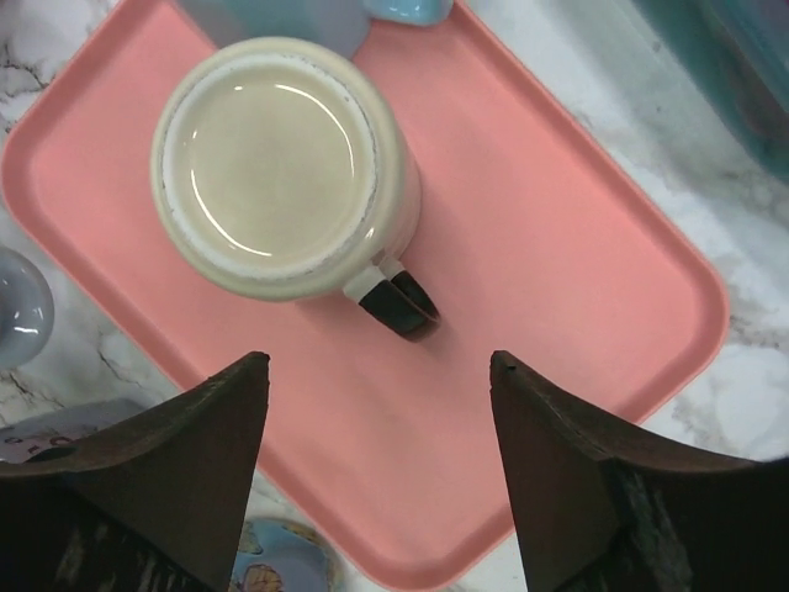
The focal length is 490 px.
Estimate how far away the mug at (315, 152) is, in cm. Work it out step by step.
True size ≈ 7.7 cm
Edge pixels: (278, 300), (340, 57)
Apparent size = sqrt((340 - 278)^2 + (300 - 57)^2) = 251 px
Distance from the camera = focal length * true size / apparent size = 490 * 7.7 / 251 = 15.0 cm
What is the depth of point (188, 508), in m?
0.09
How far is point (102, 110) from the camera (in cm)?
23.7
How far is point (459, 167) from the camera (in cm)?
22.7
